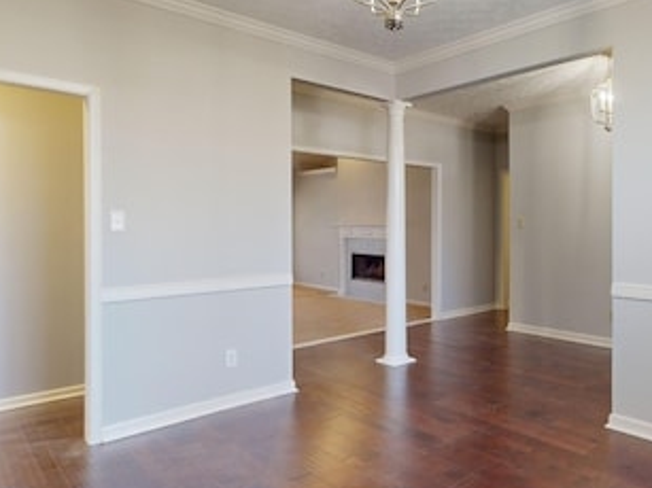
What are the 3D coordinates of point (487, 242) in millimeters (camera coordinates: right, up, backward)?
(2393, 20, -7354)

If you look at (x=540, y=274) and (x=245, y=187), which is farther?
(x=540, y=274)

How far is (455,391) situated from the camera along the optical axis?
12.8 ft

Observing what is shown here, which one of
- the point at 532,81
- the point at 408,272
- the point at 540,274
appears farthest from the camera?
the point at 408,272

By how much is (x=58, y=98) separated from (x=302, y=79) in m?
1.74

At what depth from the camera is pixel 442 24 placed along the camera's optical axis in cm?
357

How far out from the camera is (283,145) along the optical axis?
162 inches

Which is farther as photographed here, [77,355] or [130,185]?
[77,355]

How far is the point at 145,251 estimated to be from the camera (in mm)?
3617

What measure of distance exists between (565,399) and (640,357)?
2.79 feet

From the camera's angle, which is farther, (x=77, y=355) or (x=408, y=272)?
(x=408, y=272)

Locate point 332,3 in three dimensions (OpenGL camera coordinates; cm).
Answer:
(7, 155, -339)

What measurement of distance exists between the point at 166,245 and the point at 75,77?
3.54 feet

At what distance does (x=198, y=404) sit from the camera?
383 centimetres

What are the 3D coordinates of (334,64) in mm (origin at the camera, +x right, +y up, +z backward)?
(111, 1464, -4309)

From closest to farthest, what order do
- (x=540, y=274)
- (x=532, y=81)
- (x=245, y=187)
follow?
1. (x=245, y=187)
2. (x=532, y=81)
3. (x=540, y=274)

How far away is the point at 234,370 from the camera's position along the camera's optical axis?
3.99m

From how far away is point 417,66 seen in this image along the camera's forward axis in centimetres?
442

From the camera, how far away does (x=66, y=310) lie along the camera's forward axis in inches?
176

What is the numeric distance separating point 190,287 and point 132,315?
14.2 inches

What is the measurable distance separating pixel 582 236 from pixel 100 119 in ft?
14.8

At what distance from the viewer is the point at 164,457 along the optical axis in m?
3.23

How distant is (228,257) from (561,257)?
3.66 meters
